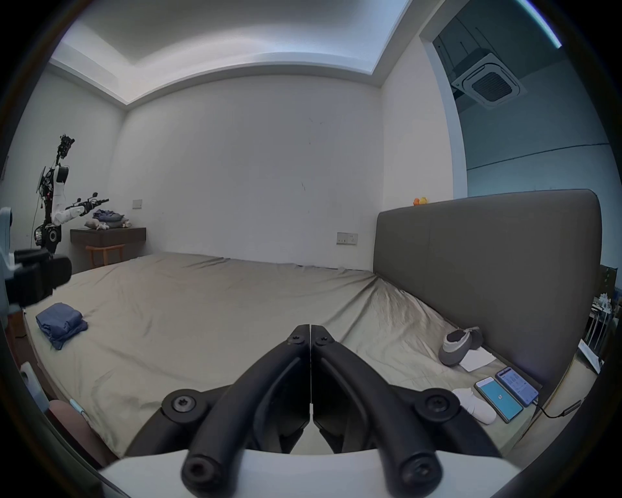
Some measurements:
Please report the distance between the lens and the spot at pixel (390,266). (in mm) ~1170 millimeters
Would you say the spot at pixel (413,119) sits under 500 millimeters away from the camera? Nope
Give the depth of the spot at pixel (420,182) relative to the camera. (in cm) ~92.0 centimeters
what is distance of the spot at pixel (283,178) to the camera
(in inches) ~55.8 inches
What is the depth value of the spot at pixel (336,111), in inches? ~53.4 inches
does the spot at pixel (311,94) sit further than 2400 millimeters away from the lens Nope
